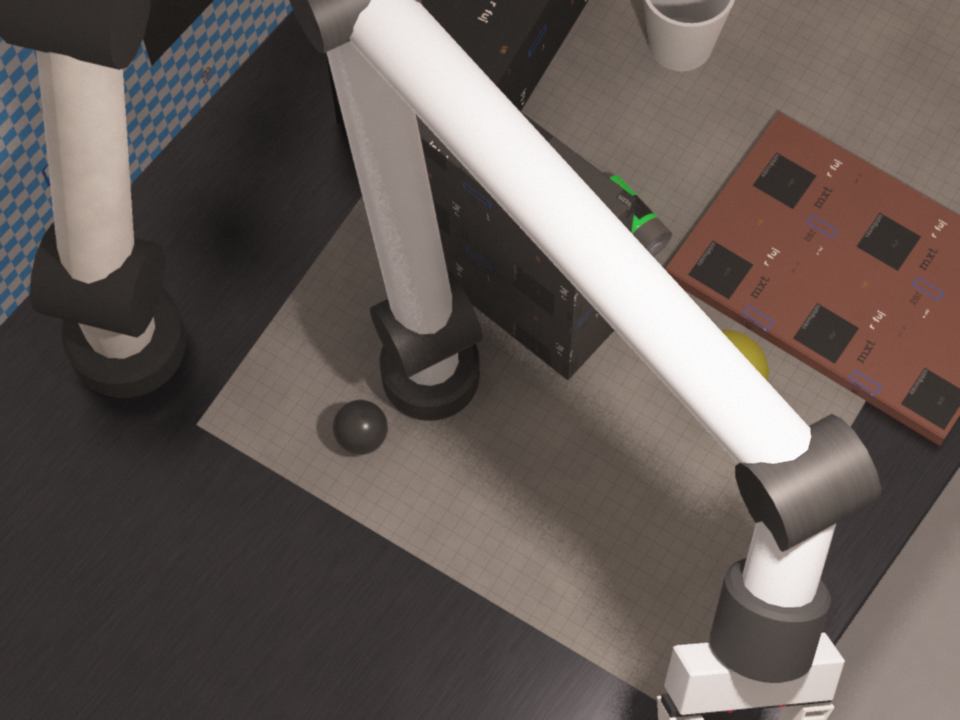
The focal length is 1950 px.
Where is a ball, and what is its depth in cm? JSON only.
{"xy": [360, 427], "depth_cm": 138.2}
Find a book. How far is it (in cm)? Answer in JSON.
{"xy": [837, 273], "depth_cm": 145.0}
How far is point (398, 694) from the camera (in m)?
1.346
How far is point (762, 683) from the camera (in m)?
1.129
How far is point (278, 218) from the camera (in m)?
1.491
